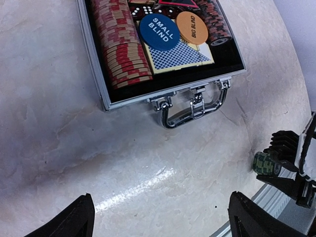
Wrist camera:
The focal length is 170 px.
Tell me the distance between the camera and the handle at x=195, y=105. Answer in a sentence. The depth is 20.0 centimeters.
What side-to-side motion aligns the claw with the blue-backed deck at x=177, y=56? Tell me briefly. 2.1 centimeters right, approximately.
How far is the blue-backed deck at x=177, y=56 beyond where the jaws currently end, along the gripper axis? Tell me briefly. 13.4 centimeters from the fingertips.
